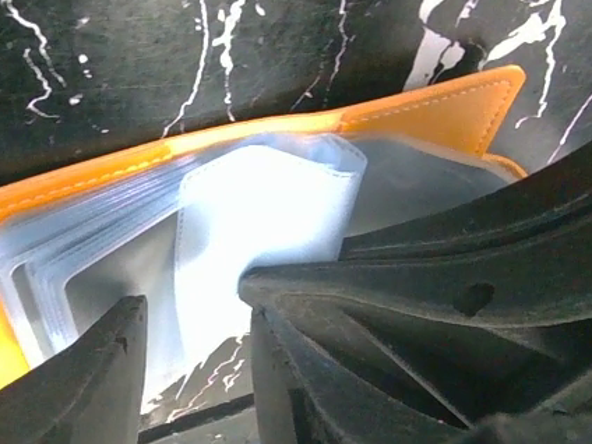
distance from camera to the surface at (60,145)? 12.2 centimetres
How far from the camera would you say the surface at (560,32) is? 18.5 centimetres
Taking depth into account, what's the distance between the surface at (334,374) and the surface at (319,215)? 6.5 centimetres
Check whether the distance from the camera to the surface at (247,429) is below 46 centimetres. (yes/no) yes
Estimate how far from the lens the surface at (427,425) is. 7.6 centimetres
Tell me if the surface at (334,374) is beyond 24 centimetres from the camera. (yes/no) no
